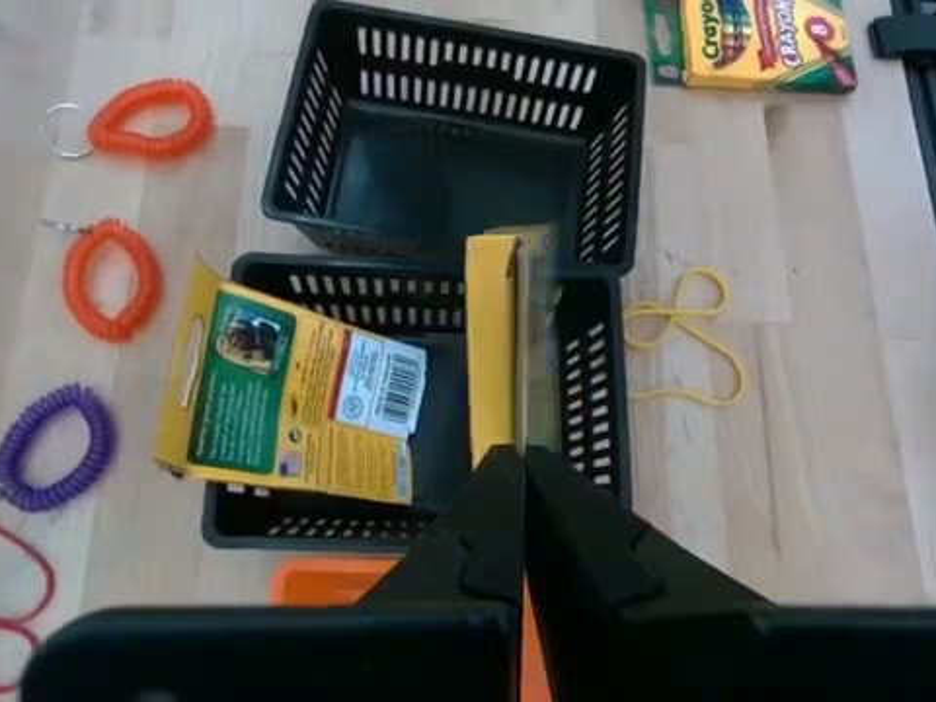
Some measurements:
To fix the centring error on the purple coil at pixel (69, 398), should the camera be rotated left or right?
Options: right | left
left
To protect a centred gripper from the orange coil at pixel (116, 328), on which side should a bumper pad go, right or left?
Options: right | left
left
